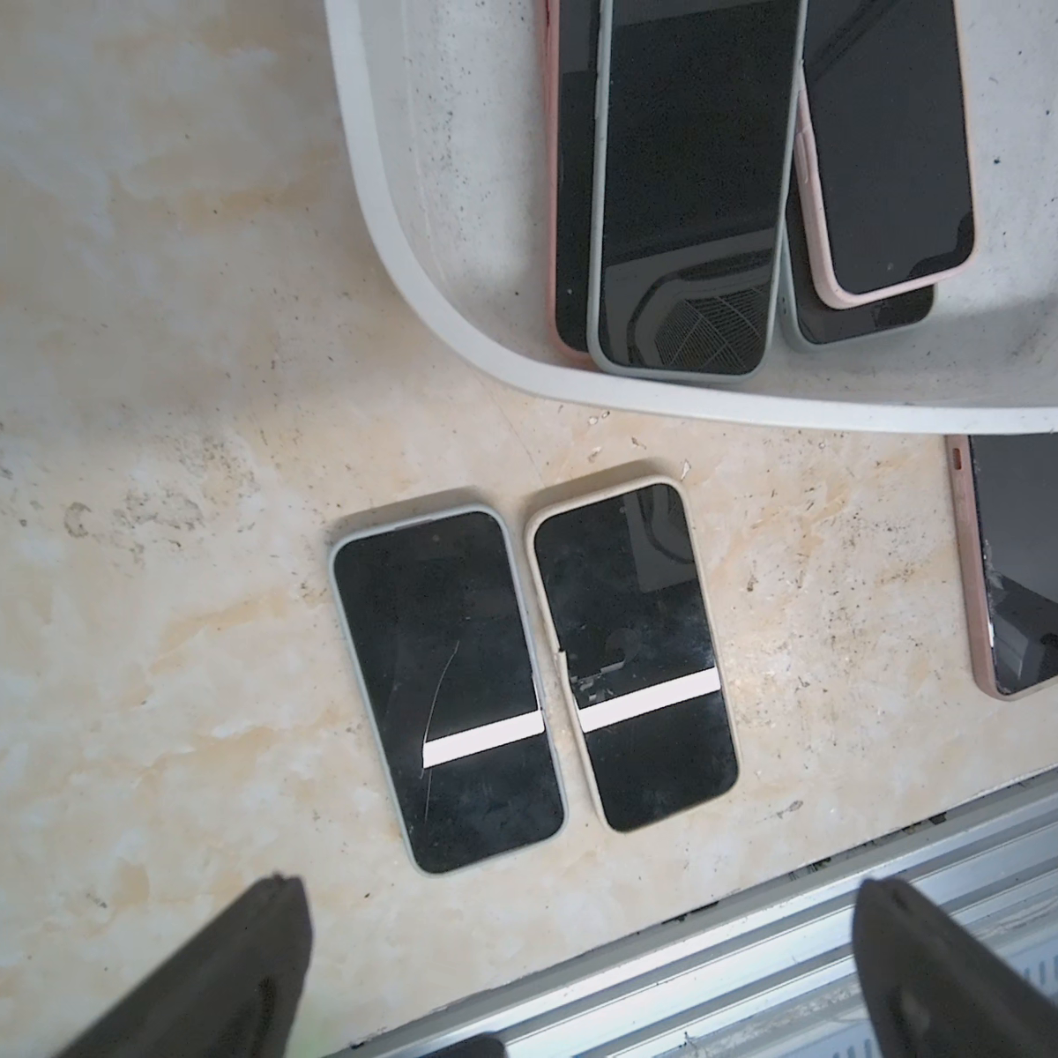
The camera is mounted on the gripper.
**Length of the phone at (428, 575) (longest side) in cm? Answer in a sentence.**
Measured along its longest side, the phone at (428, 575) is about 14.5 cm.

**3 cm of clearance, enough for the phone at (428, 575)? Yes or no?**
no

